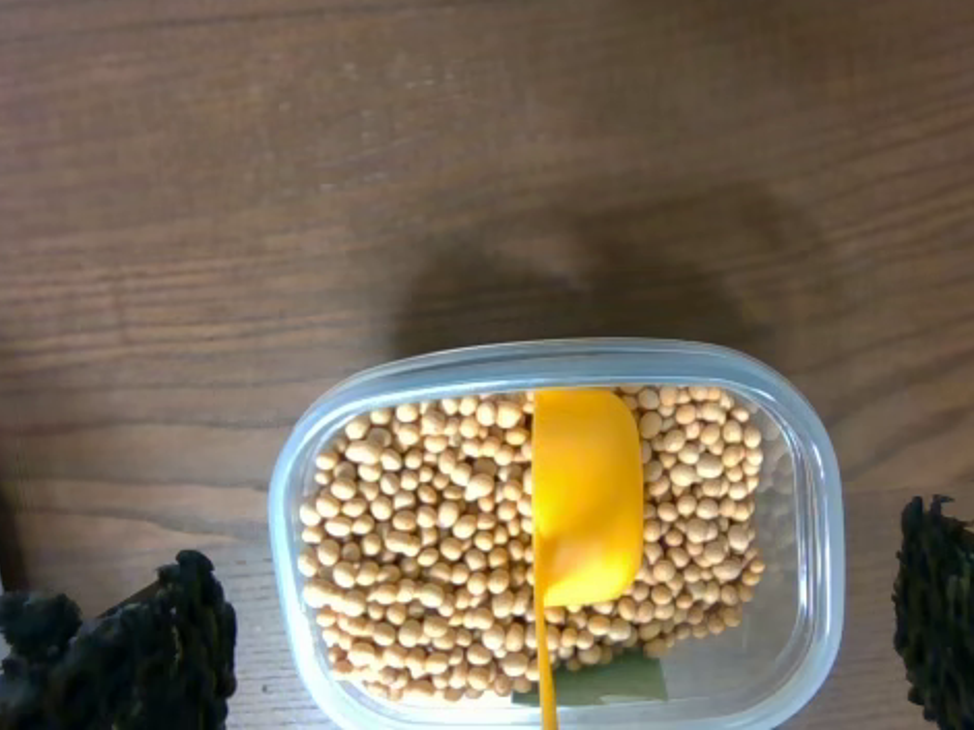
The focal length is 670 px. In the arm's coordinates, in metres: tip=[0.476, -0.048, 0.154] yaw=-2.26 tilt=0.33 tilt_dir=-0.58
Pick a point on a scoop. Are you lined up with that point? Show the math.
Scoop: pixel (588, 493)
Spot straight below the gripper: (551, 439)
Gap right in the image ≈ 0.011 m
Gap up in the image ≈ -0.016 m
Image right, in the arm's axes = (cos(yaw), sin(yaw)) = (cos(-2.26), sin(-2.26)) = (-0.636, -0.772)
Image up, in the arm's axes = (-sin(yaw), cos(yaw)) = (0.772, -0.636)
Move = gap right · image right + gap up · image up = 0.011 · (-0.636, -0.772) + (-0.016) · (0.772, -0.636) = (-0.019, 0.002) m
Goal = tip + move = (0.476, -0.048) + (-0.019, 0.002) = (0.457, -0.046) m
Length of the move = √((-0.019)² + 0.002²) = 0.019 m
Lined up (within 0.02 m)? 0.019 < 0.02, so yes
